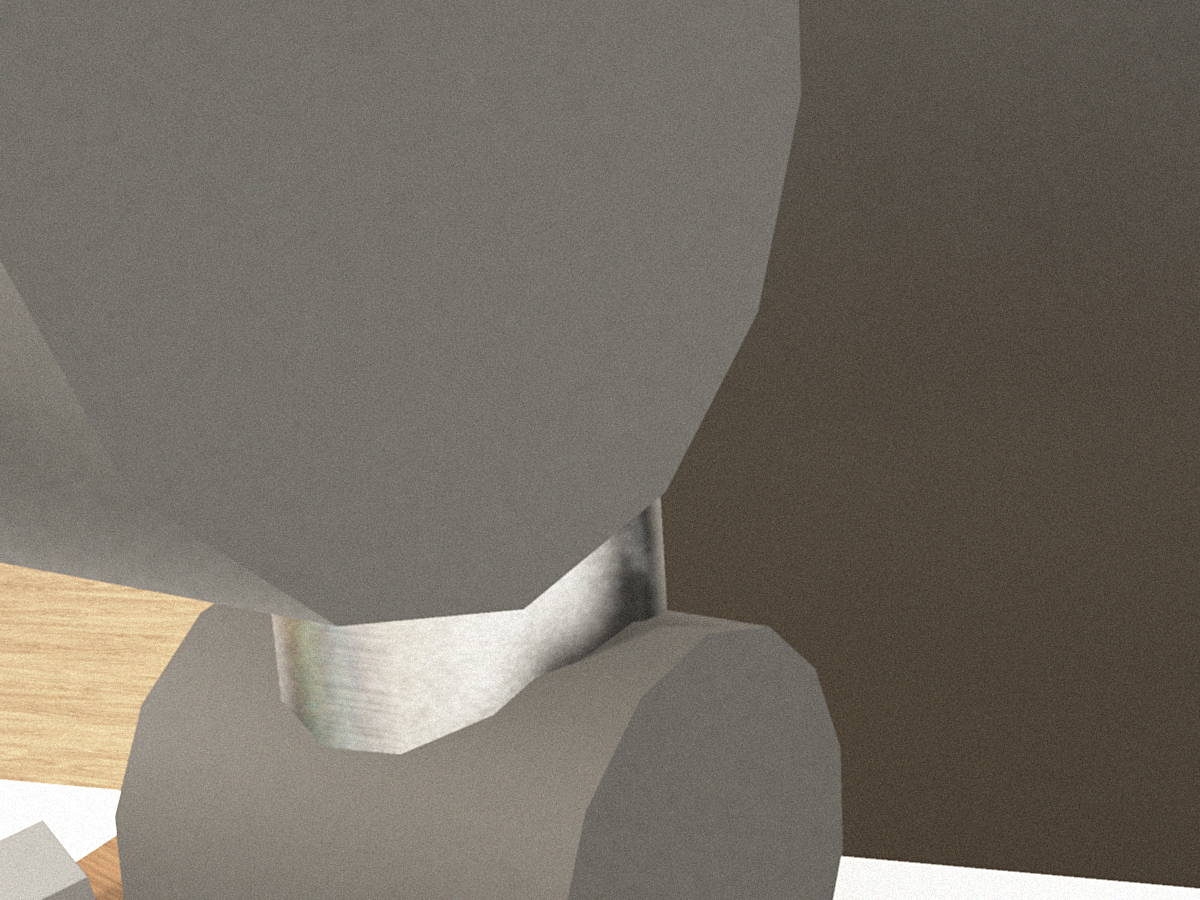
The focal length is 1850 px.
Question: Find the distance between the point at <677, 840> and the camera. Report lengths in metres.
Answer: The camera depth at the point at <677, 840> is 0.361 m.

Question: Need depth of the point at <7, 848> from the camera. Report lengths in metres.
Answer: The distance from the camera to the point at <7, 848> is 0.594 m.

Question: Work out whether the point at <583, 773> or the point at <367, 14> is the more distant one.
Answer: When the point at <583, 773> and the point at <367, 14> are compared by camera distance, the farther is the point at <583, 773>.

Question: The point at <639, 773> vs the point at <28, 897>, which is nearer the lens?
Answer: Between the point at <639, 773> and the point at <28, 897>, the one that comes first in depth is the point at <639, 773>.

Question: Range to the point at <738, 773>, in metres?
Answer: The camera's distance to the point at <738, 773> comes out to 0.379 m.

